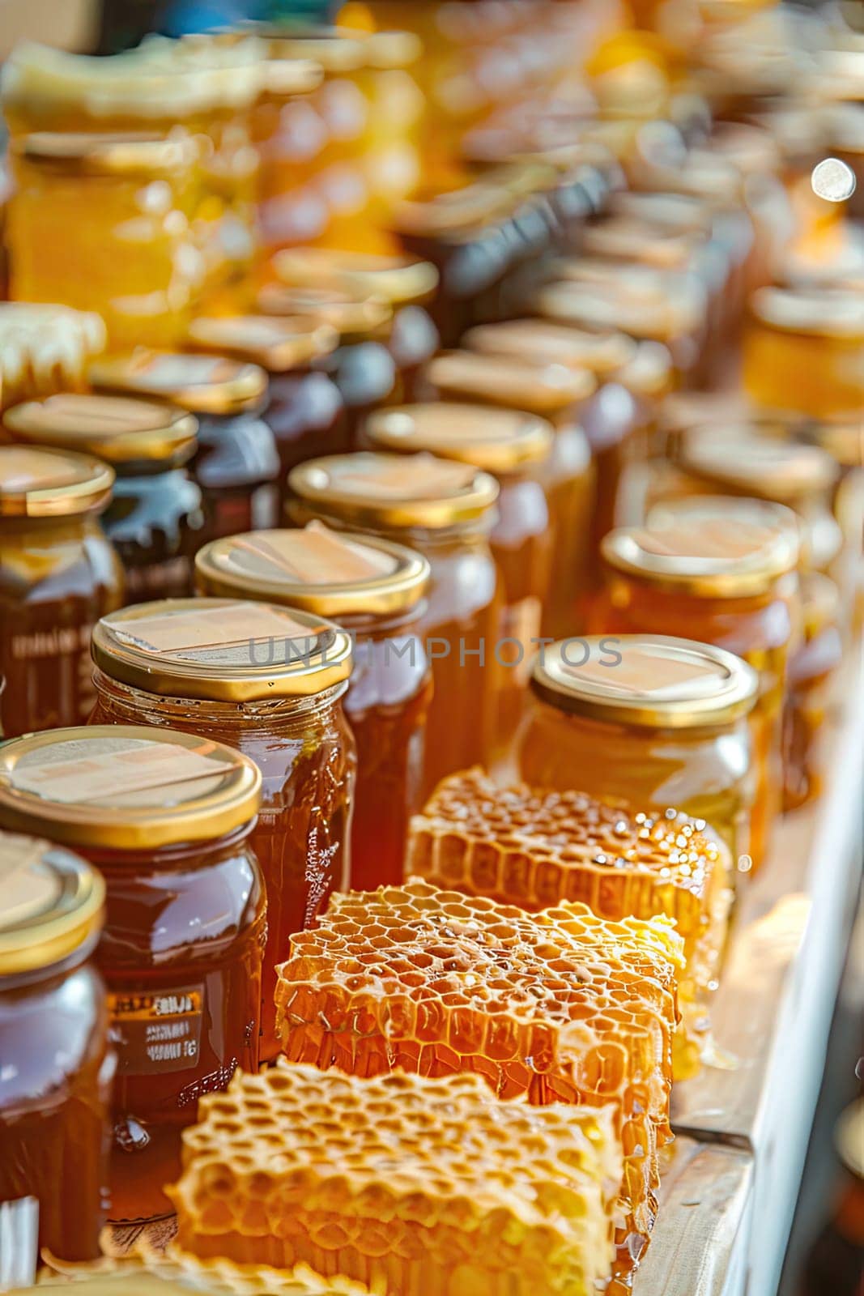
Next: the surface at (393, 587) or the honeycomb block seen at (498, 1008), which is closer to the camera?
The closer one is the honeycomb block seen at (498, 1008).
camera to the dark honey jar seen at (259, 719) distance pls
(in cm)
Estimated at 69.6 cm.
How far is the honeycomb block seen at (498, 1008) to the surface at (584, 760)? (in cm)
Close to 17.7 cm.
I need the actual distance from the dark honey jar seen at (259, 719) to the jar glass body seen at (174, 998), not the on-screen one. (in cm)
Best guess: 9.7 cm.
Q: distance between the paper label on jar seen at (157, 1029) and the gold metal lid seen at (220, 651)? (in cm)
Roughly 12.2 cm.
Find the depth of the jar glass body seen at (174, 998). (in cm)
Approximately 63.0 cm.
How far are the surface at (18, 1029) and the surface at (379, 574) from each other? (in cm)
~26.7 cm
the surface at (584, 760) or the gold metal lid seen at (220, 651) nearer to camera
It looks like the gold metal lid seen at (220, 651) is nearer.
